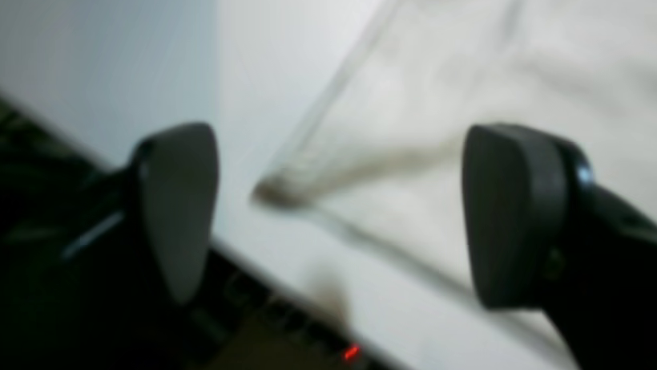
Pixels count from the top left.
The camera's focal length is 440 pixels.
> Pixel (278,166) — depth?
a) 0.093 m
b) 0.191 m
b
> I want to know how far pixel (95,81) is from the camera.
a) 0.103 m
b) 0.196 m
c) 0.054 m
b
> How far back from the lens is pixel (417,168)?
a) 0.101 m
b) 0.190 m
b
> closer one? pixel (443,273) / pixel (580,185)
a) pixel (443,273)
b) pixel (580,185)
b
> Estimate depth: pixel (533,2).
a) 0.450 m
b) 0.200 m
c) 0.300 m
b
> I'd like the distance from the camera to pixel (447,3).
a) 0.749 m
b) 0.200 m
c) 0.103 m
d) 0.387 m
b
